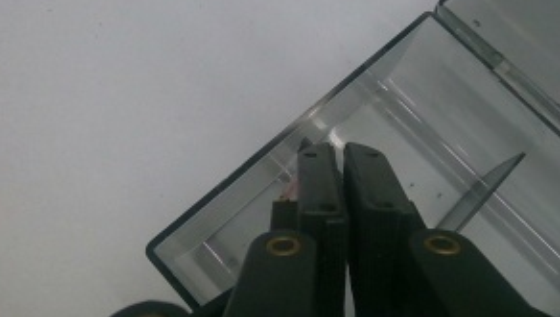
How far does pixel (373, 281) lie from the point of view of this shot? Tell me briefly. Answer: Looks like 7.7 centimeters.
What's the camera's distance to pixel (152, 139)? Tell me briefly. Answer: Its depth is about 16.8 centimeters.
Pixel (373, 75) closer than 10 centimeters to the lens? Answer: No.
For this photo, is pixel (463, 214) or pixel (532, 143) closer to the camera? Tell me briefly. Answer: Pixel (463, 214).
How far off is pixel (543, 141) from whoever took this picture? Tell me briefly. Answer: Roughly 18.5 centimeters from the viewpoint.
